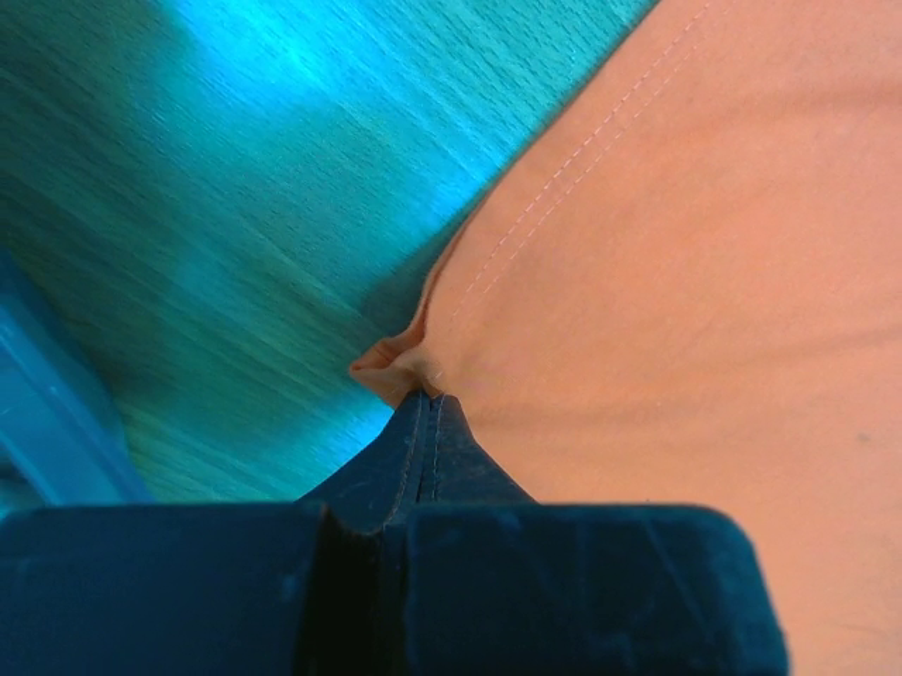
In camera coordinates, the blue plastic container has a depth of 12.1 cm.
